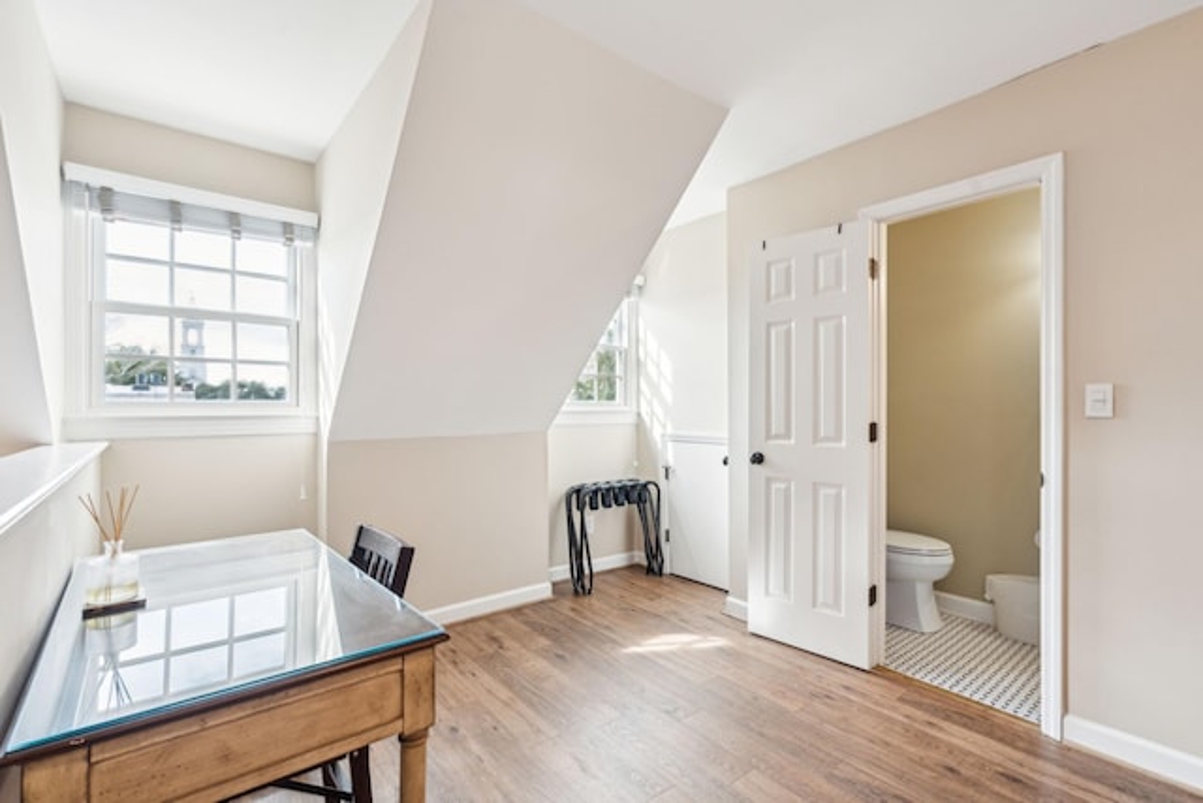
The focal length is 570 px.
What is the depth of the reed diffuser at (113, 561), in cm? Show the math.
Edges: (107, 492), (113, 613)
True size: about 29.4 cm
Size in the image = sqrt((113 - 107)^2 + (613 - 492)^2) = 121 px
Depth = focal length * true size / size in the image = 570 * 29.4 / 121 = 138.5 cm
